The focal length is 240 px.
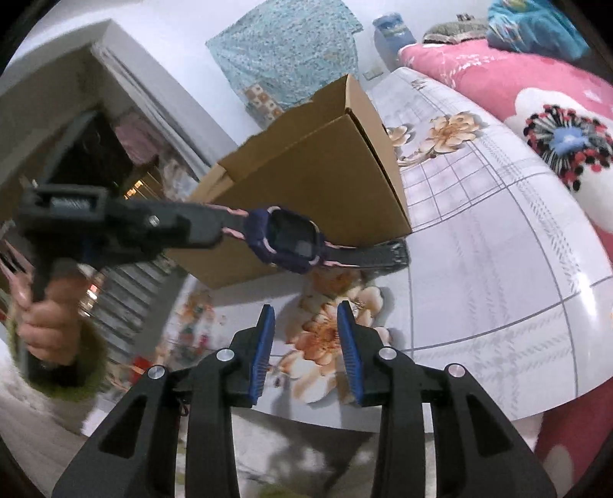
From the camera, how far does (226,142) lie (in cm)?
176.6

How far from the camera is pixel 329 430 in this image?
0.402 ft

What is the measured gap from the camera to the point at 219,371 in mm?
66

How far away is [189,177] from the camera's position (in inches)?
70.36

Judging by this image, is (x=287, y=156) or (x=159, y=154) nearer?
(x=287, y=156)

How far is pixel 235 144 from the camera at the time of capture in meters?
1.783

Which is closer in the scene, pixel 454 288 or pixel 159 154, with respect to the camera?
pixel 454 288

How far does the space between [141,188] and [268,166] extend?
294.5cm

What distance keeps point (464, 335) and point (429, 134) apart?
232 mm

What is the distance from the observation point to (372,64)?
148.3 centimetres

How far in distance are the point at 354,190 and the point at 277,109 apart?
6.990ft

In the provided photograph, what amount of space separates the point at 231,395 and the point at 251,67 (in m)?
2.431

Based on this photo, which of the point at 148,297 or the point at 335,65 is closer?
the point at 335,65

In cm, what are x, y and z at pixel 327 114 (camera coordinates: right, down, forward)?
(3.7, -21.3, 31.4)

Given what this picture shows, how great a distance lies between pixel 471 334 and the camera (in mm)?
99

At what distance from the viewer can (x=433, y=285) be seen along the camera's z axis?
0.449 feet

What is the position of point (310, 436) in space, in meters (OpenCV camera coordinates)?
(0.005, 0.125, 0.125)
